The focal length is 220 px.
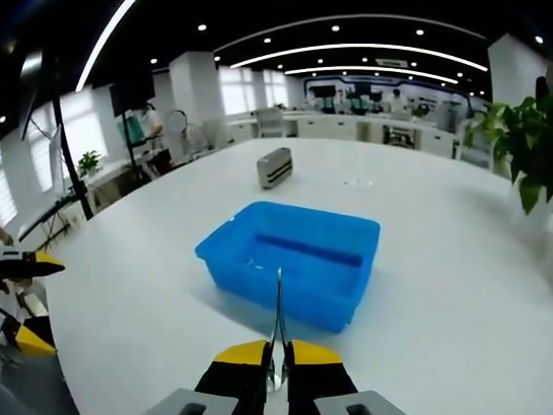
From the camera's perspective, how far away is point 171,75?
132.45 inches

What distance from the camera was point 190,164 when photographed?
85.4 centimetres

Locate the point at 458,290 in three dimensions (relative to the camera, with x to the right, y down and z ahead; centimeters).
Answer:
(21.6, 8.8, 17.1)

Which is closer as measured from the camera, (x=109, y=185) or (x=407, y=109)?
(x=109, y=185)

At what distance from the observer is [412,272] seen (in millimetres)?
213

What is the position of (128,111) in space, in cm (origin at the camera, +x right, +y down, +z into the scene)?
(-131.0, -92.6, 145.5)

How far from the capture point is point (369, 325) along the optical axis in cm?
16.4

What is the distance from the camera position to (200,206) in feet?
1.44

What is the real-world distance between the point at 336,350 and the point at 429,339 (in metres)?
0.09

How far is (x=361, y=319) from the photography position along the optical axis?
17.2 centimetres

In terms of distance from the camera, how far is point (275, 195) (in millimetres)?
441

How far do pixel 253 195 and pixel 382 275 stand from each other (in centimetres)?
31.3

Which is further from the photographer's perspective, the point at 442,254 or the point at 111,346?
the point at 442,254

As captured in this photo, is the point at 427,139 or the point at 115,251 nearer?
the point at 115,251

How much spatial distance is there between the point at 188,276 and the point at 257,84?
21.400ft

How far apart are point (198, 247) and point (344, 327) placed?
0.543 feet

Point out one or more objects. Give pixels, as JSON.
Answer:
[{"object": "tweezers", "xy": [278, 301]}]

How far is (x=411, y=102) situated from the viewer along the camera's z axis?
4.35 meters
